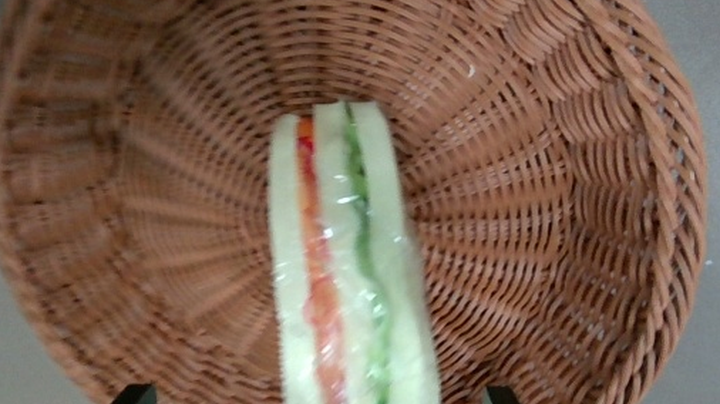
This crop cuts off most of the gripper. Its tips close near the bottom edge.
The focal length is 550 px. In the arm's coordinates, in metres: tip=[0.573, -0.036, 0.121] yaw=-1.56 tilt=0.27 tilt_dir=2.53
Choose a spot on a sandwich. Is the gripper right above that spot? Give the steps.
Sandwich: at (350, 336)
Spot straight below the gripper: (338, 351)
Offset right in the picture ≈ 0.003 m
Offset up in the picture ≈ 0.004 m
Picture right, in the arm's axes = (cos(yaw), sin(yaw)) = (cos(-1.56), sin(-1.56)) = (0.011, -1.000)
Picture up, in the arm's axes = (-sin(yaw), cos(yaw)) = (1.000, 0.011)
Move = offset right × picture right + offset up × picture up = 0.003 × (0.011, -1.000) + 0.004 × (1.000, 0.011) = (0.004, -0.003) m
Target = tip + move = (0.573, -0.036) + (0.004, -0.003) = (0.577, -0.039) m
Distance to move = √(0.004² + (-0.003)²) = 0.005 m
Lined up (within 0.02 m)? 0.005 < 0.02, so yes
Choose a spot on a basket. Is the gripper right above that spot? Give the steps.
Basket: at (548, 151)
Spot straight below the gripper: (338, 351)
Offset right in the picture ≈ 0.075 m
Offset up in the picture ≈ 0.048 m
Picture right, in the arm's axes = (cos(yaw), sin(yaw)) = (cos(-1.56), sin(-1.56)) = (0.011, -1.000)
Picture up, in the arm's axes = (-sin(yaw), cos(yaw)) = (1.000, 0.011)
Move = offset right × picture right + offset up × picture up = 0.075 × (0.011, -1.000) + 0.048 × (1.000, 0.011) = (0.049, -0.074) m
Target = tip + move = (0.573, -0.036) + (0.049, -0.074) = (0.622, -0.110) m
Distance to move = √(0.049² + (-0.074)²) = 0.089 m
Lined up (within 0.02 m)? 0.089 ≥ 0.02, so no
